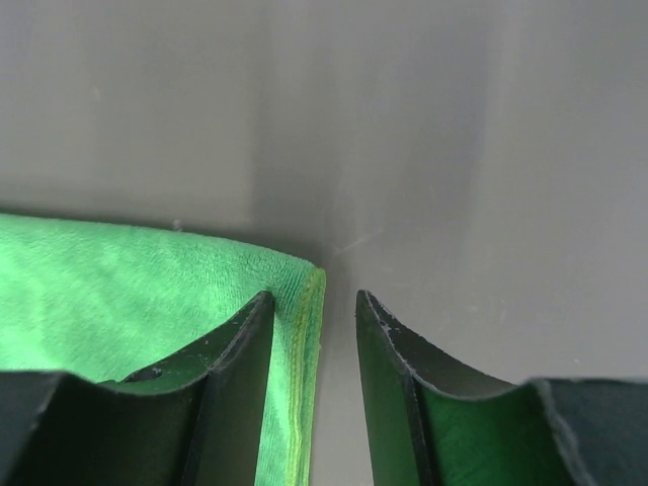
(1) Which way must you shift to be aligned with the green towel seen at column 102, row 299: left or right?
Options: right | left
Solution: left
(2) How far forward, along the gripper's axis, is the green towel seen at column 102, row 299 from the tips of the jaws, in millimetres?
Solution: 9 millimetres
